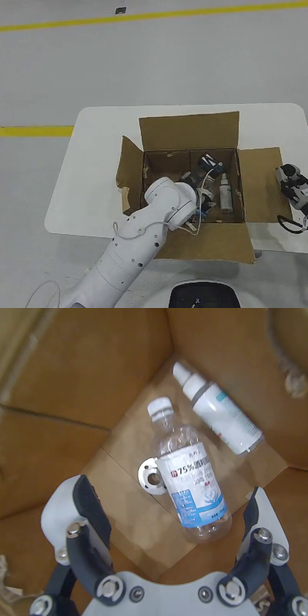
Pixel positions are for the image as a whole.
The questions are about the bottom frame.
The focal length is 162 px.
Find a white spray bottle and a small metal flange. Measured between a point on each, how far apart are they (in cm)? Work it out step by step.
White spray bottle: at (222, 415), depth ≈ 18.5 cm
Small metal flange: at (149, 476), depth ≈ 24.5 cm
Difference across the image ≈ 11.6 cm
Depth difference = 24.5 - 18.5 = 6.0 cm
Straight-line distance = sqrt(difference across the image^2 + depth difference^2) = sqrt(11.6^2 + 6.0^2) = 13.1 cm
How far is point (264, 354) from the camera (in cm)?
10.3
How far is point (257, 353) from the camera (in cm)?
10.8
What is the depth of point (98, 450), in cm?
25.2
